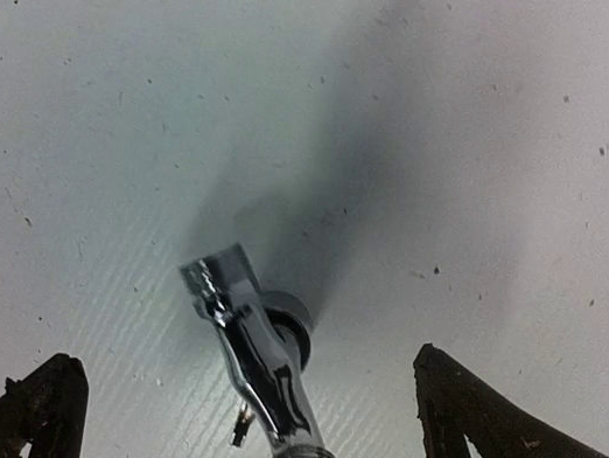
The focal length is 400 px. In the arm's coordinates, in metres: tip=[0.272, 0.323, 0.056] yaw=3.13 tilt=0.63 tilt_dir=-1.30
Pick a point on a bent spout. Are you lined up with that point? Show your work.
Bent spout: at (253, 346)
Where the gripper would land, going straight down: (262, 366)
Offset right in the image ≈ -0.002 m
Offset up in the image ≈ 0.006 m
Image right, in the arm's axes = (cos(yaw), sin(yaw)) = (cos(3.13), sin(3.13)) = (-1.000, 0.012)
Image up, in the arm's axes = (-sin(yaw), cos(yaw)) = (-0.012, -1.000)
Move = offset right · image right + offset up · image up = -0.002 · (-1.000, 0.012) + 0.006 · (-0.012, -1.000) = (0.002, -0.006) m
Goal = tip + move = (0.272, 0.323) + (0.002, -0.006) = (0.274, 0.317) m
Distance to move = √(0.002² + (-0.006)²) = 0.006 m
Lined up (within 0.02 m)? 0.006 < 0.02, so yes
